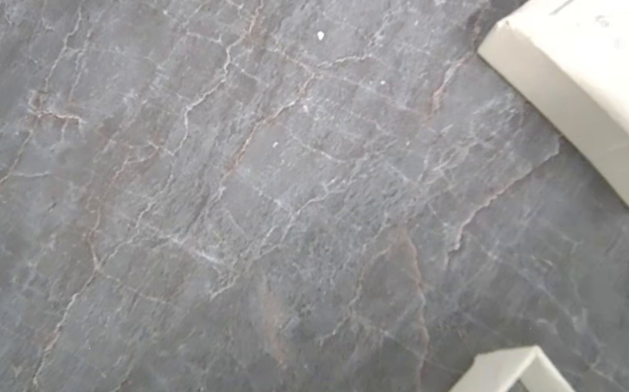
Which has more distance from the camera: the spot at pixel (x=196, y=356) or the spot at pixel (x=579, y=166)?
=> The spot at pixel (x=579, y=166).
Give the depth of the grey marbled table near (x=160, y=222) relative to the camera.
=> 167 millimeters.
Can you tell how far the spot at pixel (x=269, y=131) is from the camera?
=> 181 millimeters.
